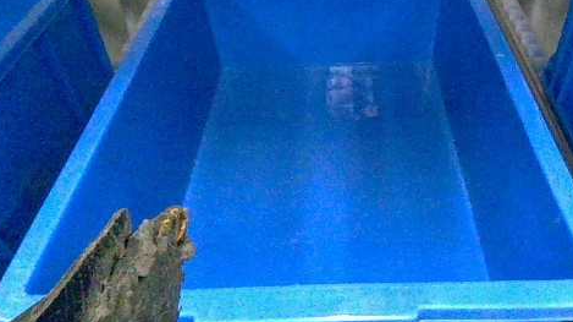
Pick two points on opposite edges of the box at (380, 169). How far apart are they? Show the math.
Real span ≈ 36.1 cm
Edge pixels: (56, 183), (566, 162)
Span in the image = √((566 − 56)² + (183 − 162)²) = 510 px
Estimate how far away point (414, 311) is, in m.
0.259
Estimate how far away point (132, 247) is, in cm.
8.5
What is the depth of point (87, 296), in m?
0.075
